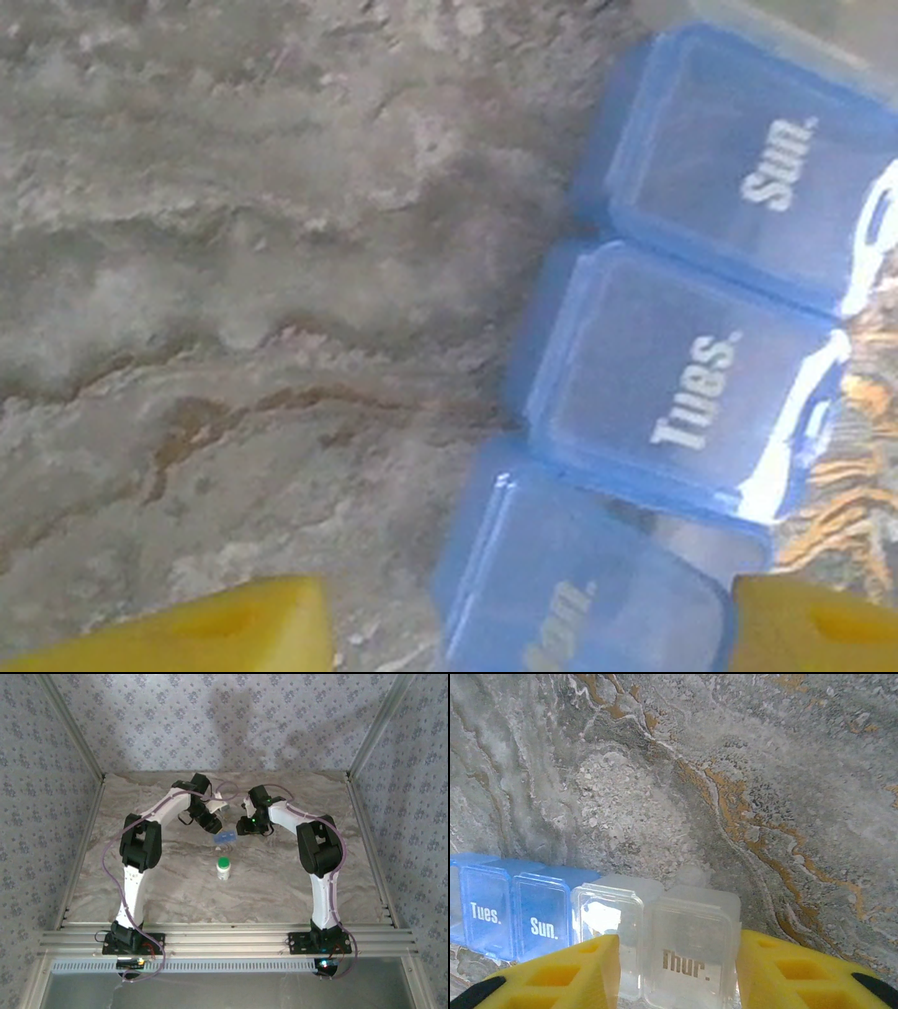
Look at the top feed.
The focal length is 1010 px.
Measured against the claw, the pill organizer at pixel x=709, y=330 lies right.
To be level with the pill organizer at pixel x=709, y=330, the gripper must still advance 4.1 cm.
